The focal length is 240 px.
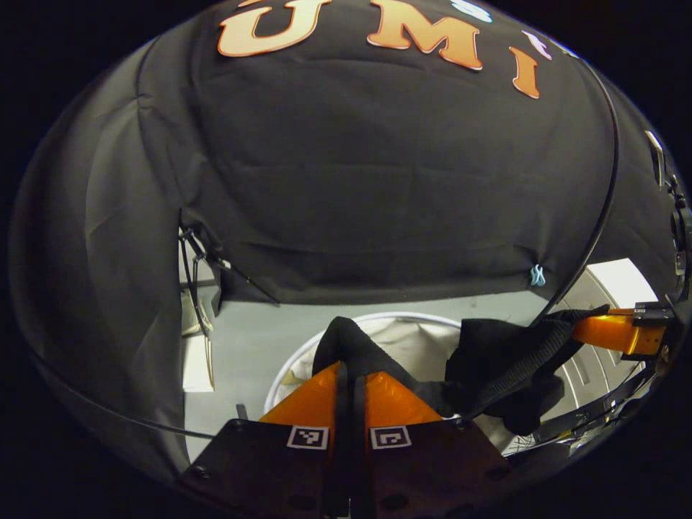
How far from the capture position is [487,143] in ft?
1.70

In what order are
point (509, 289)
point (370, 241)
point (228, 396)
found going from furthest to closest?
point (509, 289), point (370, 241), point (228, 396)

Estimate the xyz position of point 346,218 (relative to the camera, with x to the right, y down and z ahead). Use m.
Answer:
(0.001, -0.149, 0.729)

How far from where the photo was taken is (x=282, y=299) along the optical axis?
918 mm

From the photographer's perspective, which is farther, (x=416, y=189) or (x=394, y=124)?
(x=416, y=189)

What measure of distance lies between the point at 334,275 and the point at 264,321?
1.135ft

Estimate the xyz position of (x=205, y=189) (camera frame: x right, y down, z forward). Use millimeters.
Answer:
(-437, -246, 589)

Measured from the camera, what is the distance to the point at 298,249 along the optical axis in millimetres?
796

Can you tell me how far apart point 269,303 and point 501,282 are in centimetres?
113.1

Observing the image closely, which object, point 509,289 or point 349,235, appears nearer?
point 349,235

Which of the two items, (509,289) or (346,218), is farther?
(509,289)

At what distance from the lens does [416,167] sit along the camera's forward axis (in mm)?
607

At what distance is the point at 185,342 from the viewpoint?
64.9cm

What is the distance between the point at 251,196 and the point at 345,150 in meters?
0.32

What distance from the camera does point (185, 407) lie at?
0.44 metres

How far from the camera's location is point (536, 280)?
3.072 ft

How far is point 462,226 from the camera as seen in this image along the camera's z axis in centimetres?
74.2

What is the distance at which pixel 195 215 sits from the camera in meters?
0.59

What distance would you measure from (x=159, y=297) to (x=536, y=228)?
1451 mm

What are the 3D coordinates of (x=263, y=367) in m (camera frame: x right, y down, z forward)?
(-0.271, 0.400, 0.642)

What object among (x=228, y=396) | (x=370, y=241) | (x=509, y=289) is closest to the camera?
(x=228, y=396)

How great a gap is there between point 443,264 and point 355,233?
1.290ft

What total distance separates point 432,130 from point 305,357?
68.6 cm
